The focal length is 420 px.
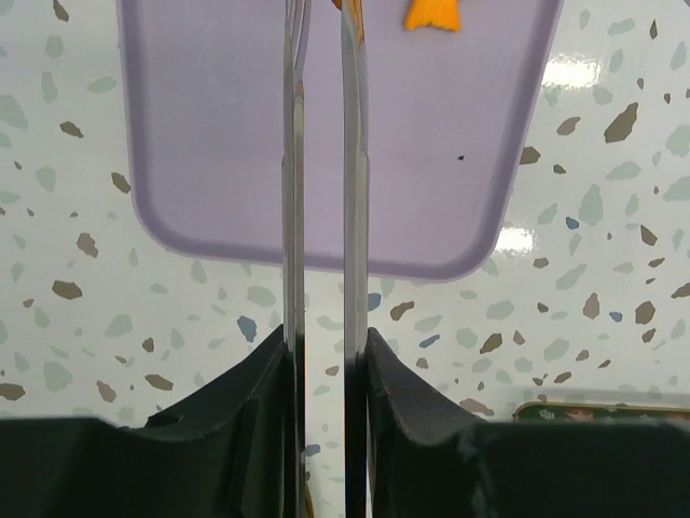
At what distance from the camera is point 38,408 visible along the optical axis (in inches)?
12.64

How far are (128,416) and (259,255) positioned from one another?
179mm

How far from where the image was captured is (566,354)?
1.022 feet

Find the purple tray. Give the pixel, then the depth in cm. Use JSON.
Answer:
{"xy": [216, 130], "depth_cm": 24.1}

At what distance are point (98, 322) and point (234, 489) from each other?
0.280 metres

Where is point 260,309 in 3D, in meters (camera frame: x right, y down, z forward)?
(-0.063, 0.032, 0.290)

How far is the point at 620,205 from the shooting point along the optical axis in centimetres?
26.6

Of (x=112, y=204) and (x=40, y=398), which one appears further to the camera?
(x=40, y=398)

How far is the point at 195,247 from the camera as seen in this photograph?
26.5cm

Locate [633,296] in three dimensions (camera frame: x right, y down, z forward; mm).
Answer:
(198, 24, 293)

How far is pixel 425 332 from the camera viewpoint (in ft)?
0.988

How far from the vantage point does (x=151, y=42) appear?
0.730 ft

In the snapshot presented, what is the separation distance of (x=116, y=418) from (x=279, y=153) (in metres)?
0.247

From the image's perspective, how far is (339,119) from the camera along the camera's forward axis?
240 mm

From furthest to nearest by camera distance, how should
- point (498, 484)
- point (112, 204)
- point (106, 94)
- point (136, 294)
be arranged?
point (136, 294) → point (112, 204) → point (106, 94) → point (498, 484)

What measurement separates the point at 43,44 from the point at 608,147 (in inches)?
12.80

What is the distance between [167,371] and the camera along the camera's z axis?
0.310 m

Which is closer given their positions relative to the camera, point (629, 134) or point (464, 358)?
point (629, 134)
